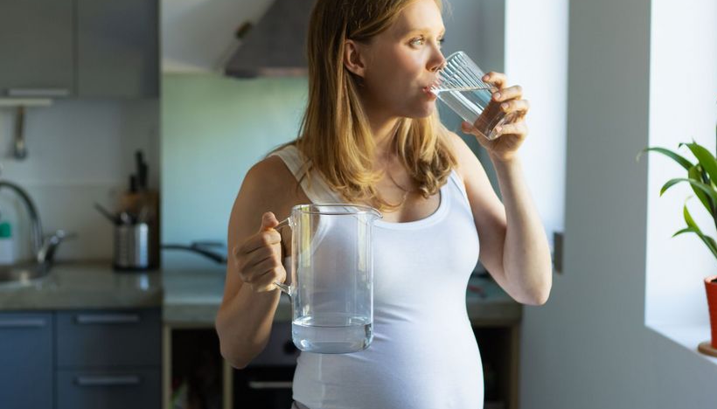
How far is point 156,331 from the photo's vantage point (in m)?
3.02

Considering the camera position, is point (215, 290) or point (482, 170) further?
point (215, 290)

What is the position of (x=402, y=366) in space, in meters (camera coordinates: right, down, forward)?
(0.06, 0.22, 1.45)

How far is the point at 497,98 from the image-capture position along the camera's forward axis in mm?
1311

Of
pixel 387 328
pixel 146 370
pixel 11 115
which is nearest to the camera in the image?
pixel 387 328

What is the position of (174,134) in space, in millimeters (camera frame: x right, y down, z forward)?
(-571, -218, 3364)

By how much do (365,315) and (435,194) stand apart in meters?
0.34

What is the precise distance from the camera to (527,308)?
9.53 feet

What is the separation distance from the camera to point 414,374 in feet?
4.77

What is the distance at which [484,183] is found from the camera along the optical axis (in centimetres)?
163

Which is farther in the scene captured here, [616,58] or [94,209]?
[94,209]

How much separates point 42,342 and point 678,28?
1.94m

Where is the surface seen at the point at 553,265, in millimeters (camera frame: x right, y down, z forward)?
(484, 151, 2687)

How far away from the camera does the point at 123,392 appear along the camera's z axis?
3.02m

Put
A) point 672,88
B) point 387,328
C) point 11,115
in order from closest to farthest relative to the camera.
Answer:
point 387,328 < point 672,88 < point 11,115

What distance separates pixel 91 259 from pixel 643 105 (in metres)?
2.25

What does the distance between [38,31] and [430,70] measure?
2.24 m

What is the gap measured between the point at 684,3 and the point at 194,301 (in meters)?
1.52

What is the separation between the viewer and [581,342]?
239cm

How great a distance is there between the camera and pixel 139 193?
354 centimetres

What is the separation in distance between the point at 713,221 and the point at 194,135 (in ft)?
6.05

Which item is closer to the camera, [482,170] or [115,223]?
[482,170]

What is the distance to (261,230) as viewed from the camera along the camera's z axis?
120 cm
